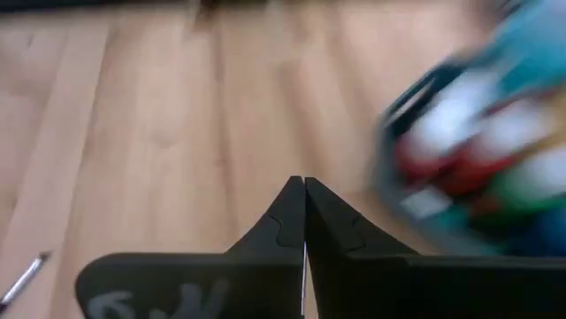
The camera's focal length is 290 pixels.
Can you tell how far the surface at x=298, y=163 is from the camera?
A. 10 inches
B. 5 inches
A
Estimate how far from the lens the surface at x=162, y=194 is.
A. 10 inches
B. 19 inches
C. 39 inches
A
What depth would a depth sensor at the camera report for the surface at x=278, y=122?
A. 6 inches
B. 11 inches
B
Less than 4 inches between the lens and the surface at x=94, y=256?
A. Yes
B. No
B
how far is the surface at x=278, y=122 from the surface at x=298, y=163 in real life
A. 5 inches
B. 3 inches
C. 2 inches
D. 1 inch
C
